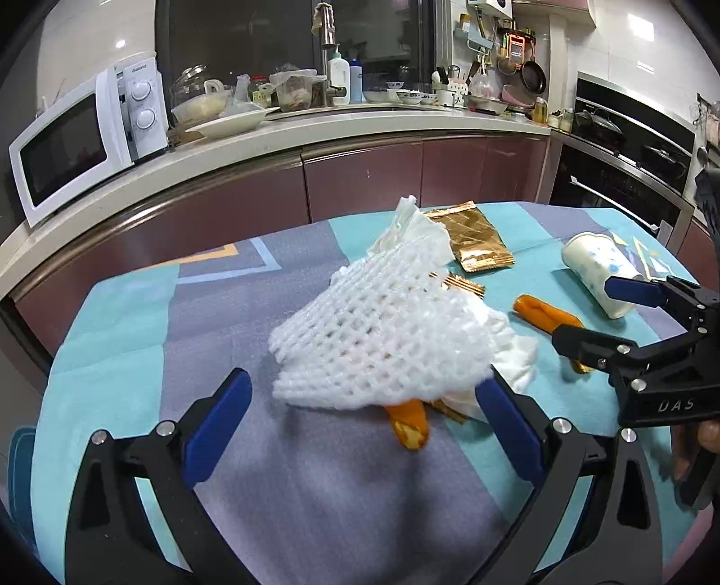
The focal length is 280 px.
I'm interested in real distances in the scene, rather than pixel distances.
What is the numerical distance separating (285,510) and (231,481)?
0.033 meters

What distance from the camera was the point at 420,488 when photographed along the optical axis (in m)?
0.109

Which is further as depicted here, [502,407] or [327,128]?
[327,128]

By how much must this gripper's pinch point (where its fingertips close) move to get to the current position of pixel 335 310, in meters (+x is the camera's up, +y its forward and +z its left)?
(0.025, 0.013, 0.014)

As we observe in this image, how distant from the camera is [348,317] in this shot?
0.137 metres

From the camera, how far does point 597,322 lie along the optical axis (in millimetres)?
181

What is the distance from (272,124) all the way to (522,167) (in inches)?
43.28

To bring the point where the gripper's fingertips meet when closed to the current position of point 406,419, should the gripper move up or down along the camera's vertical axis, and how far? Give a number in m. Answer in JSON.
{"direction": "down", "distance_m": 0.028}

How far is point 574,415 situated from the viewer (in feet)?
0.415

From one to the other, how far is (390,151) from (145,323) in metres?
0.593

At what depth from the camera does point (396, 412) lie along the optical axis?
0.126 meters

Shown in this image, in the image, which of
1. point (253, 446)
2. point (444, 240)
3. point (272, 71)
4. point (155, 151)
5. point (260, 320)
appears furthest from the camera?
point (272, 71)

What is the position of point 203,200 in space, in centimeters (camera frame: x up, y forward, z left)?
(15.7, 40.6, 27.7)

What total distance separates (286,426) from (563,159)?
5.268 ft

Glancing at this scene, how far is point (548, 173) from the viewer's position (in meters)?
1.155

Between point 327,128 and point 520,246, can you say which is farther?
point 327,128

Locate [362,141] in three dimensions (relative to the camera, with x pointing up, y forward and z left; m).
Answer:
(0.320, 0.535, 0.002)

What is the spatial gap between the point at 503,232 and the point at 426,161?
1.586ft

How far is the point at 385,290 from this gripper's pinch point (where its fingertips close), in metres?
0.038

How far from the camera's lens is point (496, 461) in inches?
4.55

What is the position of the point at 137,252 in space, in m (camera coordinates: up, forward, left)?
(0.068, 0.365, 0.398)

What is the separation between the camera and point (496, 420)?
0.283ft

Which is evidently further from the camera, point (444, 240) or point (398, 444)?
point (444, 240)

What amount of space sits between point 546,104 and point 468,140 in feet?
3.895

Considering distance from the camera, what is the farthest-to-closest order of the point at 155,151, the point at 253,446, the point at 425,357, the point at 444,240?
the point at 155,151 → the point at 444,240 → the point at 253,446 → the point at 425,357

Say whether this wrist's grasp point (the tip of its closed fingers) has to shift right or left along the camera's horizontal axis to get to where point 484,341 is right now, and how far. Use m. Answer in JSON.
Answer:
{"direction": "right", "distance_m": 0.049}

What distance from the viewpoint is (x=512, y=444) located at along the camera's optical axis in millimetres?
72
